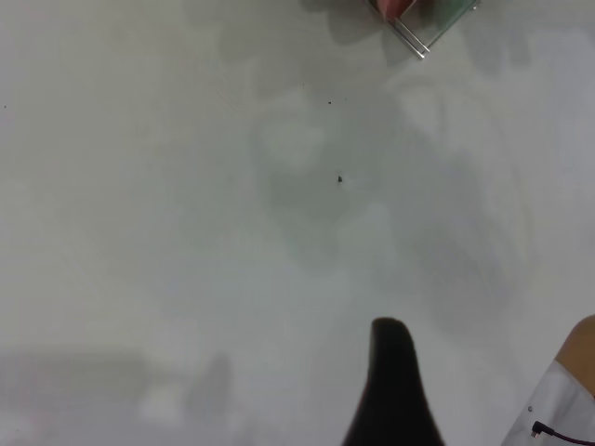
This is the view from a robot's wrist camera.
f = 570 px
Q1. distance camera the point at [262, 264]
Give it in centimetres. Tell me briefly.
A1. 42.4 cm or so.

Q2. depth of the point at [467, 216]
Give it in centimetres. Answer in a sentence.
A2. The point at [467, 216] sits about 49.7 cm away.

Q3. Compute the depth of the point at [395, 67] in camera coordinates. Give it in centimetres. Answer in a sentence.
A3. The point at [395, 67] sits about 50.5 cm away.

Q4. Can you estimate how far the point at [395, 67] is from the point at [467, 216] in centimetres? Tell me briefly.
A4. 14.6 cm

Q5. Checking: how far is the point at [496, 338] from my camera right now in centimetres? Answer in a sentence.
A5. It's 48.2 cm away.

Q6. Along the viewing direction, how far away is the point at [563, 397] in centimetres? Tell me briefly.
A6. 55.9 cm, roughly.

Q7. Depth order question: does the point at [356, 160] come after the point at [0, 197] going away from the camera? Answer yes or no.
A7. yes

